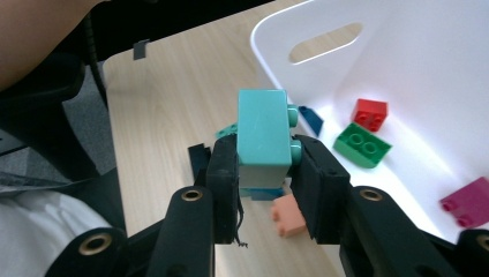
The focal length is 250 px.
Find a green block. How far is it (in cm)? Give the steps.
Location: (362, 143)
Edge pixels: (340, 134), (380, 159)
Span in pixels = √((380 - 340)² + (159 - 134)²) = 47 px
Physical span ≈ 4.7 cm
Depth = focal length × physical span / span in pixels = 250 × 4.7 / 47 = 25.0 cm
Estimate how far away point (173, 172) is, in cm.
30.2
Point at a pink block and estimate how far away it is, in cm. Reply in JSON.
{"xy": [469, 202], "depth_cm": 22.3}
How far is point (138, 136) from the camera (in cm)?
33.4
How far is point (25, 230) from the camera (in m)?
0.272
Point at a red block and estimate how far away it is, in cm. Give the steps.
Location: (370, 114)
Edge pixels: (354, 110), (384, 118)
Span in pixels = √((384 - 354)² + (118 - 110)²) = 31 px
Physical span ≈ 3.2 cm
Depth = focal length × physical span / span in pixels = 250 × 3.2 / 31 = 25.8 cm
